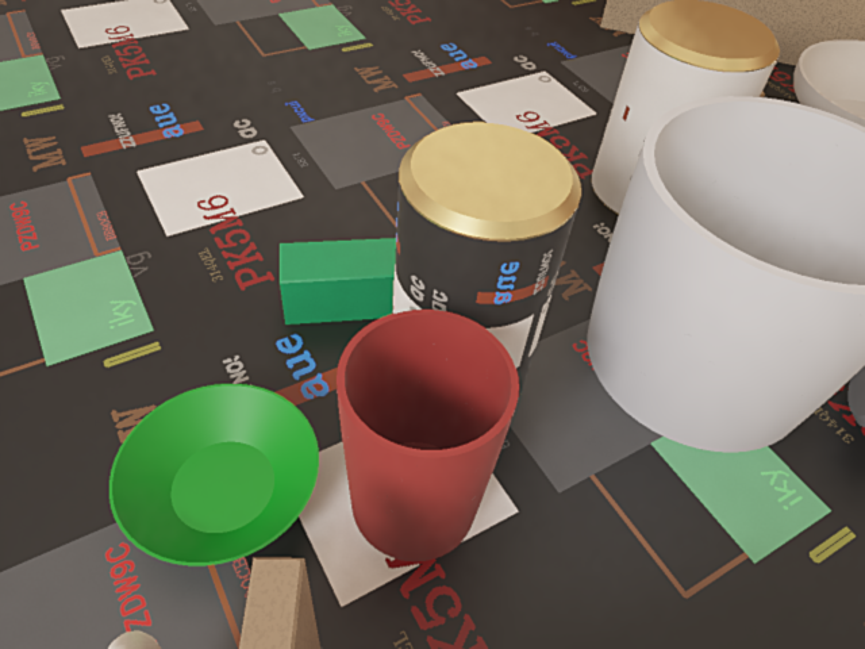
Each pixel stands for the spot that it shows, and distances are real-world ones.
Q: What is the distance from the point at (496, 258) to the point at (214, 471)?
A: 0.15 metres.
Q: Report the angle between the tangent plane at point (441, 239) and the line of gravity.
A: 0°.
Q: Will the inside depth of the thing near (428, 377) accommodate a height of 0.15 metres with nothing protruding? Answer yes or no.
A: No.
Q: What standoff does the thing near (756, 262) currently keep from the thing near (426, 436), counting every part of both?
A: 0.08 metres.
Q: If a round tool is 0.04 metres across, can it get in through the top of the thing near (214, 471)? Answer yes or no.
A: Yes.
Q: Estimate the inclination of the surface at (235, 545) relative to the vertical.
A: 48°.
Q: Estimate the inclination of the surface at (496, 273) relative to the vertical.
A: 0°.
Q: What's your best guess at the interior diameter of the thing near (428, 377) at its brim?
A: 0.05 metres.
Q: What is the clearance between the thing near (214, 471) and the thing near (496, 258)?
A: 0.05 metres.
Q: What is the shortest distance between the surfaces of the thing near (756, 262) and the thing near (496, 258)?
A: 0.03 metres.
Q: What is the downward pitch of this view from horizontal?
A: 49°.
